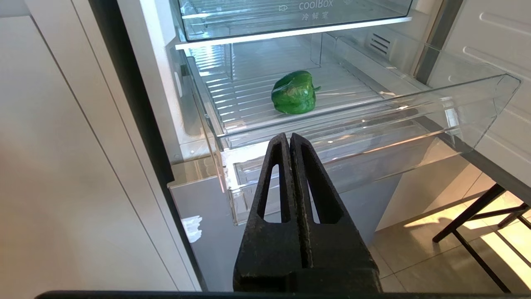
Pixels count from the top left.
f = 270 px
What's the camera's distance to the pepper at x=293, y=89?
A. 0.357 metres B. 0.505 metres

B

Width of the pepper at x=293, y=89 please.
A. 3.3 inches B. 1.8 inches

A

